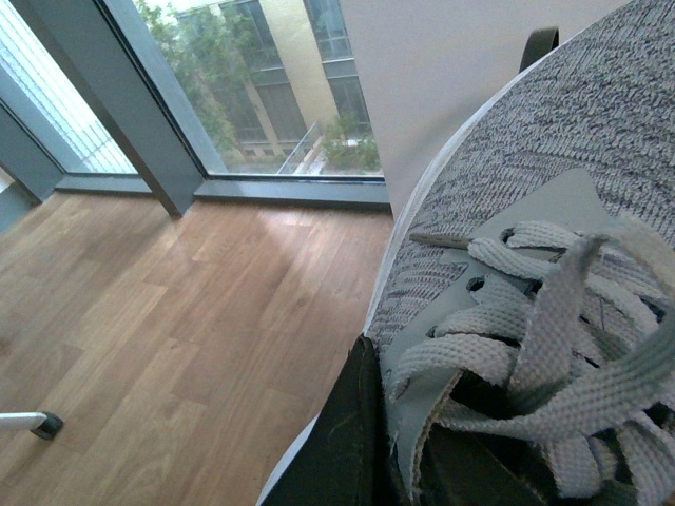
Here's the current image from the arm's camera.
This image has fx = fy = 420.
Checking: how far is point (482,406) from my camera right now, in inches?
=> Approximately 2.8 inches
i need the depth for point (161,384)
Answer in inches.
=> Approximately 39.4 inches
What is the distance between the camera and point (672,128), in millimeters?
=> Approximately 91 millimeters
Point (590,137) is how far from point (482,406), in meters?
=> Approximately 0.069 meters
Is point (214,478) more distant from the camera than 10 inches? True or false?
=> True
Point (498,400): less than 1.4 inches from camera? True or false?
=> False
